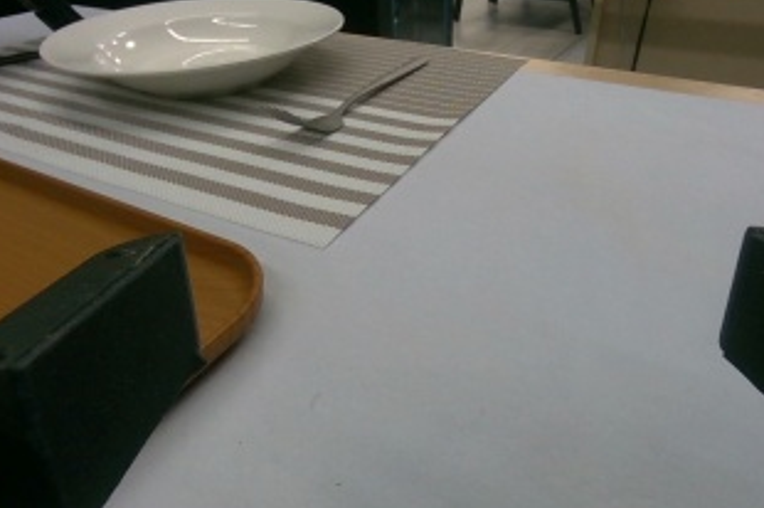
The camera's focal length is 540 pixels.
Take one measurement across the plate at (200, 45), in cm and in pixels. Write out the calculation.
Physical size ~ 18.4 cm
Edges: (46, 60), (328, 36)
Apparent size = sqrt((328 - 46)**2 + (60 - 36)**2) = 283 px
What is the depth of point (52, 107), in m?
0.371
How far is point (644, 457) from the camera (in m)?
0.149
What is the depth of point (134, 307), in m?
0.069
